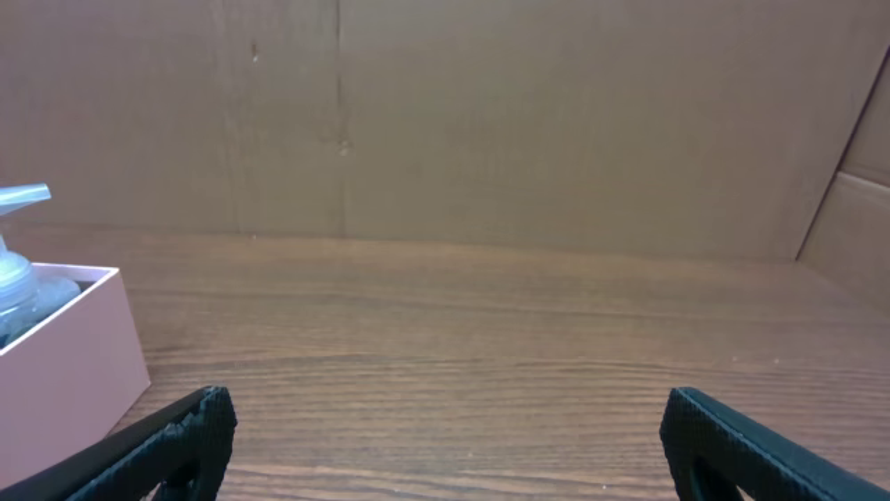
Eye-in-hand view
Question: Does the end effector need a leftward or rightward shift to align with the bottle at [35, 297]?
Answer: For the bottle at [35, 297], it's left.

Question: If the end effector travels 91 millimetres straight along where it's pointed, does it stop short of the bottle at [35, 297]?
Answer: yes

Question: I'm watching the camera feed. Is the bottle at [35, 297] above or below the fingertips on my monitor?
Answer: In the 2D image, the bottle at [35, 297] is above the fingertips.

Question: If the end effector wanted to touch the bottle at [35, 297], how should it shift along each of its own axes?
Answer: It's 251 millimetres left, 70 millimetres down and 164 millimetres forward.

